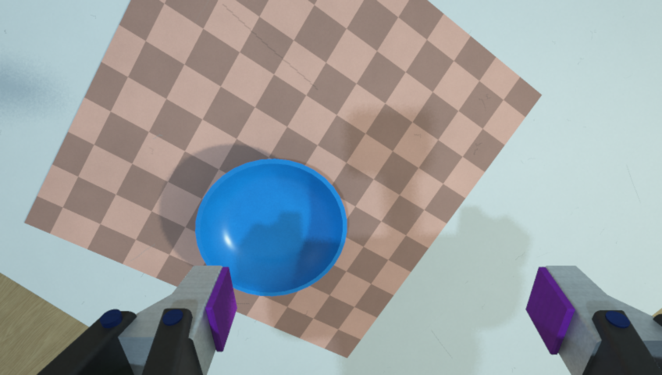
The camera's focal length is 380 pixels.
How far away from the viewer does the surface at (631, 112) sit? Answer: 28.4 cm.
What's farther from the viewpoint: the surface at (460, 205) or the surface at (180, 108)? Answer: The surface at (460, 205).
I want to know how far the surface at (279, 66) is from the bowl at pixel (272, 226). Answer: 10.8 cm.
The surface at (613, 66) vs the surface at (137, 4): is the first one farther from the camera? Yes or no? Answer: Yes.
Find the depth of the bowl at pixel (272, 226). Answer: 26.3 cm.
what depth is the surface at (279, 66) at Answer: 23.4 cm.
